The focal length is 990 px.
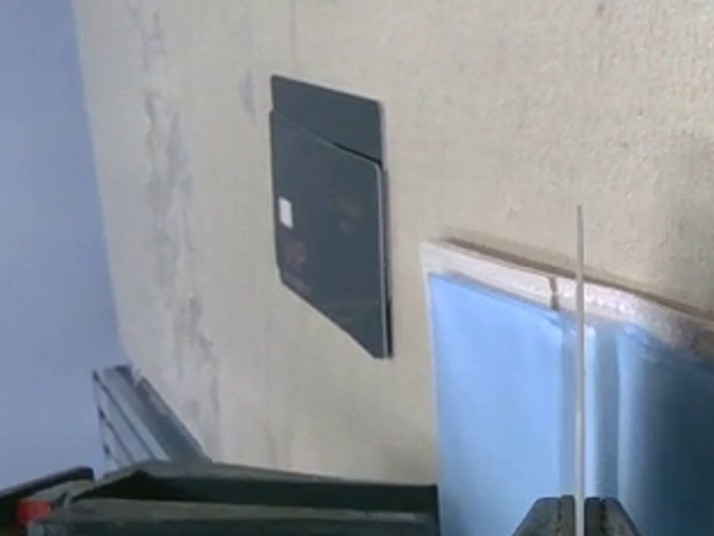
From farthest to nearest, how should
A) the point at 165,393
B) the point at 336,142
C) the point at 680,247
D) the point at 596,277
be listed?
the point at 165,393 > the point at 336,142 > the point at 596,277 > the point at 680,247

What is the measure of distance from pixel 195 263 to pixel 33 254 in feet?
1.01

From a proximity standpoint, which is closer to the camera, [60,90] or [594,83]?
[594,83]

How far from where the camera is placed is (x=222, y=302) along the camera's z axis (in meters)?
0.44

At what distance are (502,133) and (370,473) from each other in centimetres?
13.8

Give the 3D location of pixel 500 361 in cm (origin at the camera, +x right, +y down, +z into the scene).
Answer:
(2.9, 1.9, 20.1)

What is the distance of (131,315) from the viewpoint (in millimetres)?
658

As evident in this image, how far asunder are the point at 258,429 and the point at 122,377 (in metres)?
0.33

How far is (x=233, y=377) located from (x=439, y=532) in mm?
219

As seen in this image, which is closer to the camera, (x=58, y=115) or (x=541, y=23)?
(x=541, y=23)

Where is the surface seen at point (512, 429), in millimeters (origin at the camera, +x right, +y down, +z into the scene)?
(31, 33, 199)

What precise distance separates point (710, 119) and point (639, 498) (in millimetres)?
68

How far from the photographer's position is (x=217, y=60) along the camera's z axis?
0.39 m

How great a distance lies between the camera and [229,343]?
44.2 centimetres

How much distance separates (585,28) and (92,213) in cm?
61.9

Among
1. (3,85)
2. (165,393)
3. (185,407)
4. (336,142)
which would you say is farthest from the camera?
(3,85)

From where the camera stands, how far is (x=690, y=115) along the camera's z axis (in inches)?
5.93

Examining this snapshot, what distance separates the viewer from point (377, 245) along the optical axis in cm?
27.0

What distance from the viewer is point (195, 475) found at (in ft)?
0.87

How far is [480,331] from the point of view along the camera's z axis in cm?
20.8

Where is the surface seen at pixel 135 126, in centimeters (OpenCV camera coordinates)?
(-10.6, -6.9, 54.3)

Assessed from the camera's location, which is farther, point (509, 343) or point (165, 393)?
point (165, 393)

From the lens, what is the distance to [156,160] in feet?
1.70
